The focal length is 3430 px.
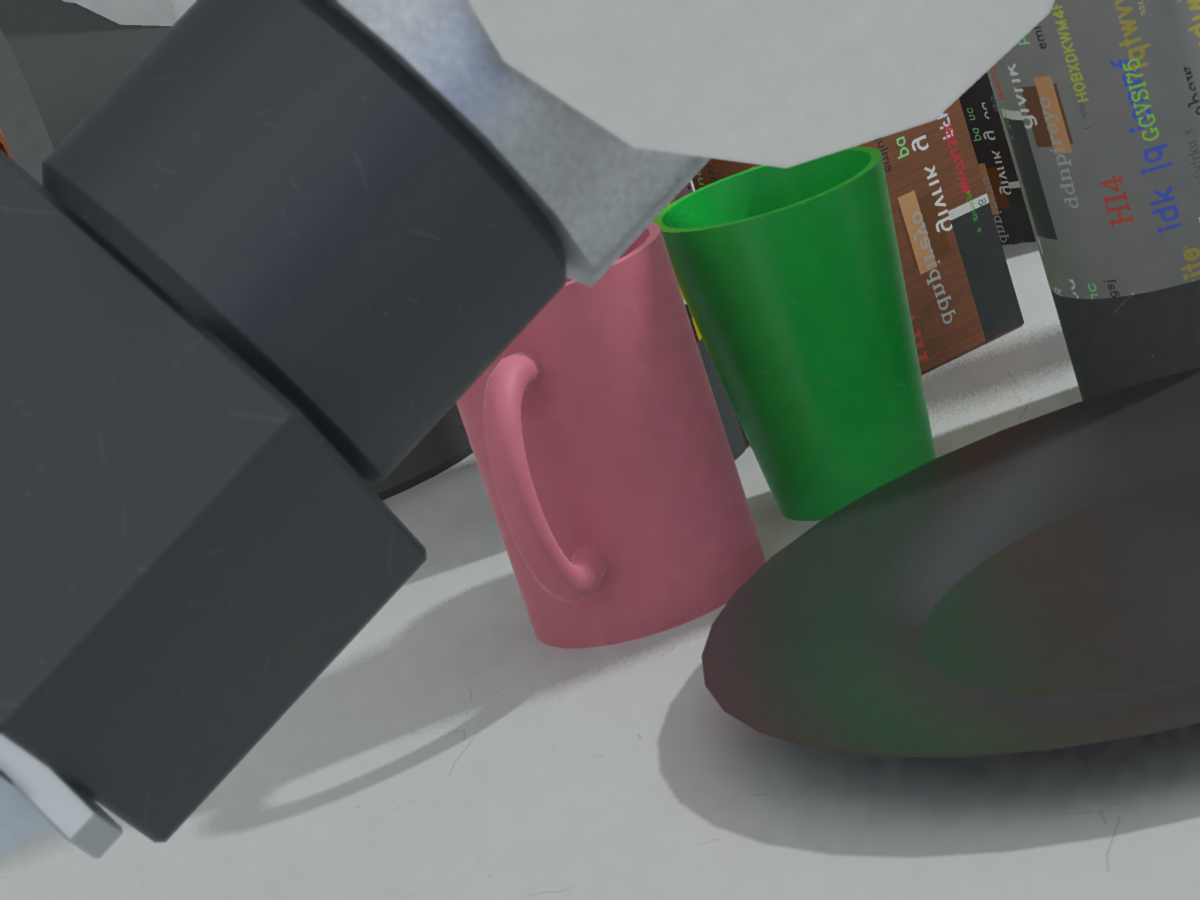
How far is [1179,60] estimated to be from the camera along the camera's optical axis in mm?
934

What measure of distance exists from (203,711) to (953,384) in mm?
588

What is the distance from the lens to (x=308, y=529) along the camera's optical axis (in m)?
0.50

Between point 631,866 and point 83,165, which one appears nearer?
point 83,165

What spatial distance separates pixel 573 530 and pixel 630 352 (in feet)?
0.17

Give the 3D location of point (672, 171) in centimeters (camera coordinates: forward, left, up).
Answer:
(52.1, -1.1, 4.2)

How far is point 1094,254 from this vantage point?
3.138 ft

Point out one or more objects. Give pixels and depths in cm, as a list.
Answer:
- mug (612, 461): 92.1 cm

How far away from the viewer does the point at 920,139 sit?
3.559 ft

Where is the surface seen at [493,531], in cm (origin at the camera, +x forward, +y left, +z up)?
(107.8, 3.3, -2.6)

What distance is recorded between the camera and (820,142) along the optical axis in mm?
499

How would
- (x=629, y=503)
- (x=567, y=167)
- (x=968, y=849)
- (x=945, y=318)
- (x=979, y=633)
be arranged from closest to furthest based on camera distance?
1. (x=567, y=167)
2. (x=968, y=849)
3. (x=979, y=633)
4. (x=629, y=503)
5. (x=945, y=318)

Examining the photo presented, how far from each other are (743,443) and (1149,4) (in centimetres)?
21.5

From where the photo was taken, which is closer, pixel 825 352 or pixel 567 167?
pixel 567 167

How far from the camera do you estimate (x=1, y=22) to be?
112.4 centimetres

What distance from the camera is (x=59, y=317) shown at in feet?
1.64

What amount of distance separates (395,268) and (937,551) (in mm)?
422

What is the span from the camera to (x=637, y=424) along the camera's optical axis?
0.92 m
